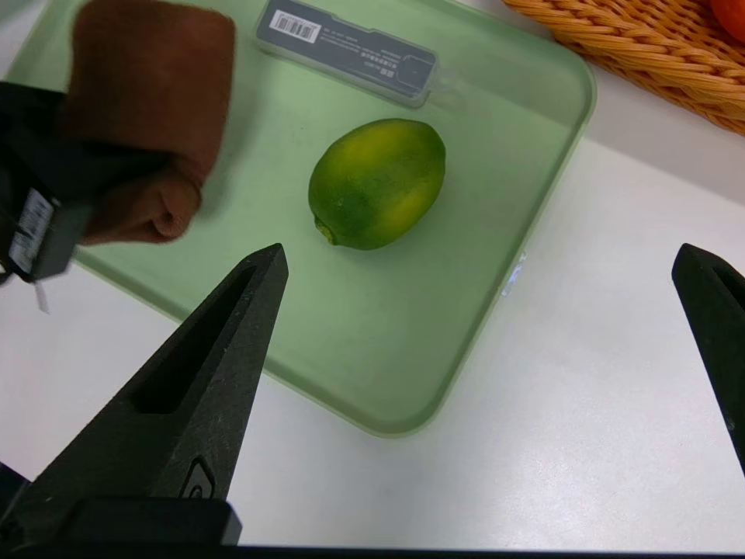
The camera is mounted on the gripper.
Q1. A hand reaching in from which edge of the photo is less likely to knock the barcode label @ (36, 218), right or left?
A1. Right

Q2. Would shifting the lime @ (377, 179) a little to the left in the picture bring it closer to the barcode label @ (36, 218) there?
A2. Yes

